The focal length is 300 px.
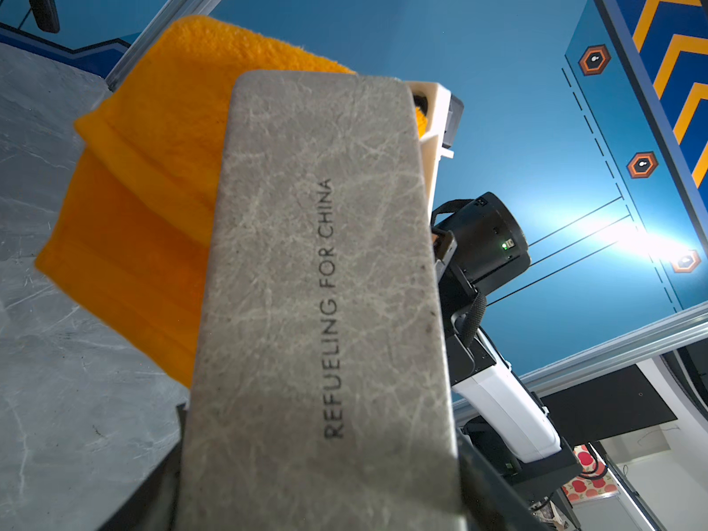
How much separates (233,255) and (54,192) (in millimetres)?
499

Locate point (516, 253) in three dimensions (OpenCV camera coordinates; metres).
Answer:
(0.131, -0.010, 0.257)

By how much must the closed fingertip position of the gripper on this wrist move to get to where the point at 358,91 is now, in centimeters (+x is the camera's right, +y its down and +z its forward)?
(1.0, -10.8, 1.1)

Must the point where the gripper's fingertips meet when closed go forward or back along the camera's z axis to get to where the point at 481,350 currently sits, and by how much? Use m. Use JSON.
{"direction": "forward", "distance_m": 0.216}

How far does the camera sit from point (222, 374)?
0.071 metres

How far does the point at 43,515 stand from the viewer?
249 mm

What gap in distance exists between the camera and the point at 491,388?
0.331 metres

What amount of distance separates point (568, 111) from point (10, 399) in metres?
0.883

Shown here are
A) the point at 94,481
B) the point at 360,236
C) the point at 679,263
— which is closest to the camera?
the point at 360,236

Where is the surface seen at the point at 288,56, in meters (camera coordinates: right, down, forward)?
(-0.030, -0.089, 0.131)

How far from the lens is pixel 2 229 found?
30.8 cm

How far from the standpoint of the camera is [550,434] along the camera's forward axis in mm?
361

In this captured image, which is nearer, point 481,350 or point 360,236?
point 360,236

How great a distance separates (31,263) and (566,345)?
0.943 m

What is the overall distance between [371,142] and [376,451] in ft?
0.280

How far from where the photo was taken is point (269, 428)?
0.226 feet

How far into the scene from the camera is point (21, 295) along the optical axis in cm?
30.0

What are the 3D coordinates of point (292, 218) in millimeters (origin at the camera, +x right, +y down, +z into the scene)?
(-19, -14, 90)

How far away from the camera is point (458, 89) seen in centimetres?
58.8

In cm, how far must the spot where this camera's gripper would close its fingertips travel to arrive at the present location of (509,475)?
38.0

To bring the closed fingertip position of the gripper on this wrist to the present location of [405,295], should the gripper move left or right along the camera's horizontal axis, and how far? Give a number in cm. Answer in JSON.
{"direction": "right", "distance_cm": 2.4}

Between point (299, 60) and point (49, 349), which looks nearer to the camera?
point (299, 60)

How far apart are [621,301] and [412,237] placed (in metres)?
0.779

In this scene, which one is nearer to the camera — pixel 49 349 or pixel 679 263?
pixel 49 349

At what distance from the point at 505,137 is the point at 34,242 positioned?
30.21 inches

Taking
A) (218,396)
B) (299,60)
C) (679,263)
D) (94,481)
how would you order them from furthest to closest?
(679,263) → (94,481) → (299,60) → (218,396)

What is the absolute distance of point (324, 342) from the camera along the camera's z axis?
0.077 metres
